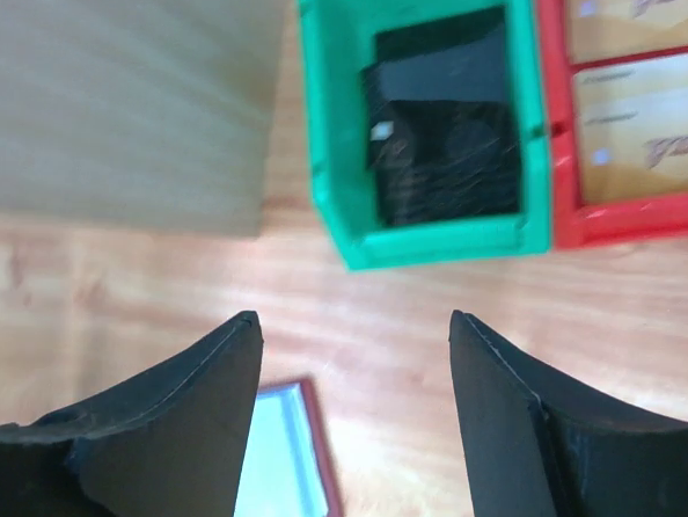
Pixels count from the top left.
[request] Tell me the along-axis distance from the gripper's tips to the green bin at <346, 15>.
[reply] 24.2 cm.
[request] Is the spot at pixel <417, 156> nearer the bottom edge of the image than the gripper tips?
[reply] No.
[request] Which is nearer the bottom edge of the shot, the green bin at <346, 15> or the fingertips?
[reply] The fingertips.
